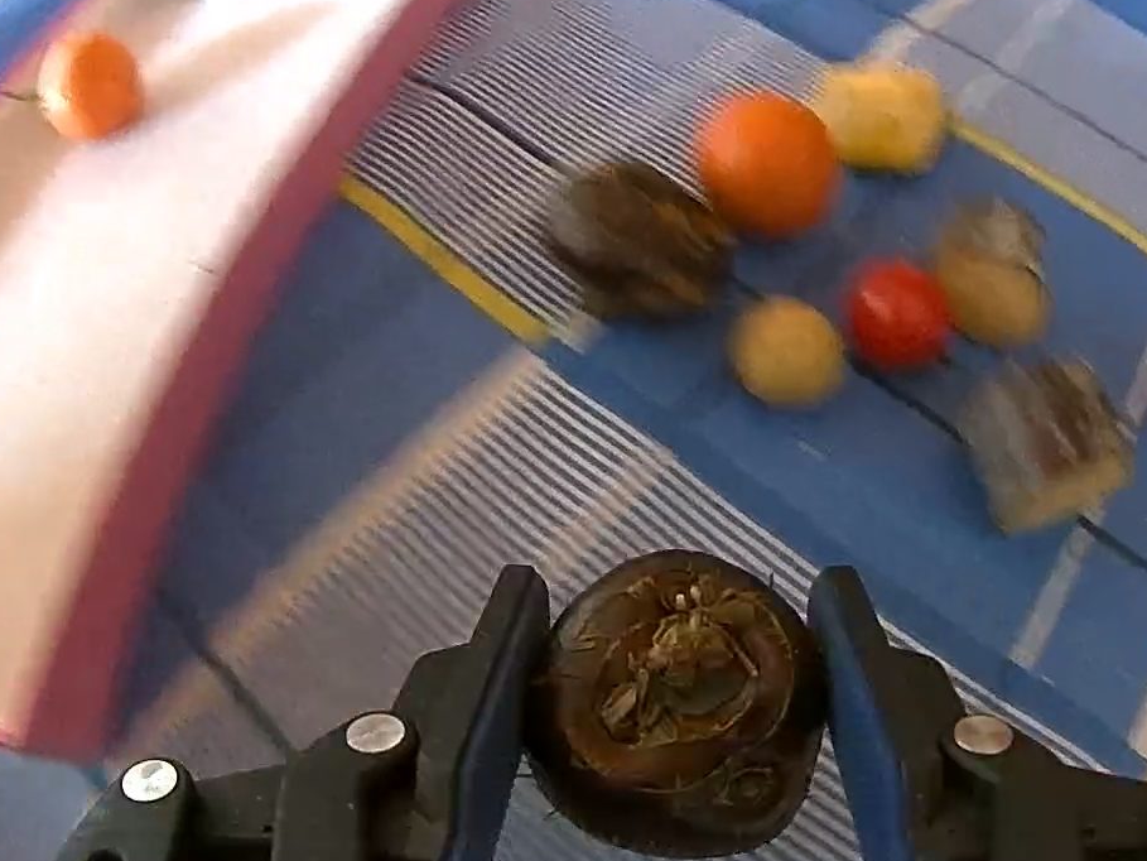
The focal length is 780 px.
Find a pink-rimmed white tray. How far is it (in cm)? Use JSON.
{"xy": [37, 524], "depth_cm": 15.0}
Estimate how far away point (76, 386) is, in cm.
17.2
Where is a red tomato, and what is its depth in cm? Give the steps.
Location: (899, 320)
Edge pixels: (899, 260), (899, 369)
Size in pixels = 369 - 260 = 109 px
Physical size ≈ 2.7 cm
Distance from the camera = focal length * physical size / size in pixels = 780 * 2.7 / 109 = 19.3 cm
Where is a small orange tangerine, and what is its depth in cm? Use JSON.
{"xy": [86, 86], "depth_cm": 20.3}
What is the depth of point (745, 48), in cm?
26.2
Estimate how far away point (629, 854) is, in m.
0.129
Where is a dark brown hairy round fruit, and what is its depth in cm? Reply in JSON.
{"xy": [675, 701], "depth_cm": 9.8}
